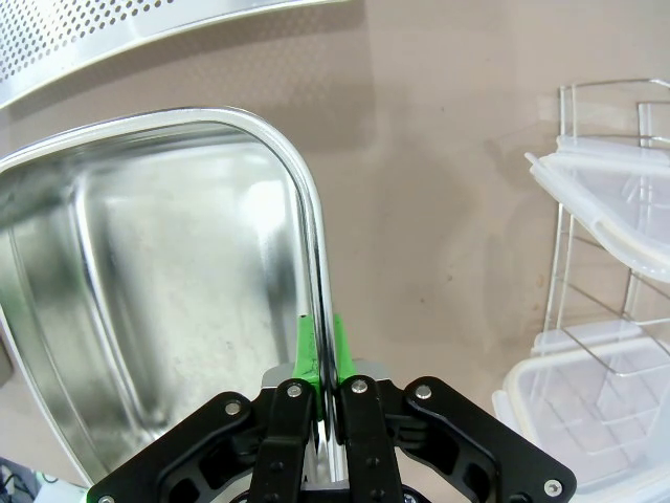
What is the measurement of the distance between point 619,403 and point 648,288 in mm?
136

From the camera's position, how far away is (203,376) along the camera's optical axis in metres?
0.308

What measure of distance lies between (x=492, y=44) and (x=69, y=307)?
1.265 feet

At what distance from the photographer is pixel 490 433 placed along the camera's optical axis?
0.085 m

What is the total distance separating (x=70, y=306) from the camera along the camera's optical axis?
0.854 ft

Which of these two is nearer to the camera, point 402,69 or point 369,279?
point 402,69

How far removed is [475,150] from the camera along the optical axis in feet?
0.826

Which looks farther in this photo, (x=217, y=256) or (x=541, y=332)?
(x=541, y=332)

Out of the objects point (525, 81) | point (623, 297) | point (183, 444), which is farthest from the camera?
point (623, 297)

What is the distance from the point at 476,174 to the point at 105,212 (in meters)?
0.278

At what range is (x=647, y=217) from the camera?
10.03 inches

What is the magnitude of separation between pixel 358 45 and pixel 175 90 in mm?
136

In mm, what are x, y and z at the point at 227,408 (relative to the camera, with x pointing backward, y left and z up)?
(-100, 30, -42)

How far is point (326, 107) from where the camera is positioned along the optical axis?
9.75 inches

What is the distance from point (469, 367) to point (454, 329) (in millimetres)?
41

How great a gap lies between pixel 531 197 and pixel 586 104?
92 millimetres

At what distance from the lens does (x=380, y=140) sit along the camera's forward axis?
0.830ft

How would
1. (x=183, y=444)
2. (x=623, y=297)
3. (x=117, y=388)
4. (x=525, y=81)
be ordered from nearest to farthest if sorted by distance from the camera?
(x=183, y=444), (x=525, y=81), (x=623, y=297), (x=117, y=388)

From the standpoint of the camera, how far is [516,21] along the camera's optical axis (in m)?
0.220

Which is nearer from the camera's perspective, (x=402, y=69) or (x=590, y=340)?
(x=402, y=69)

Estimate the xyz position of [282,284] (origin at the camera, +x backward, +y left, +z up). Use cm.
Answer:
(-26.8, 3.7, -1.7)

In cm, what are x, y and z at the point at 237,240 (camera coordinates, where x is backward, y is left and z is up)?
(-25.9, 6.8, 1.4)

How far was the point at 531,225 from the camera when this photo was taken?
0.869 feet
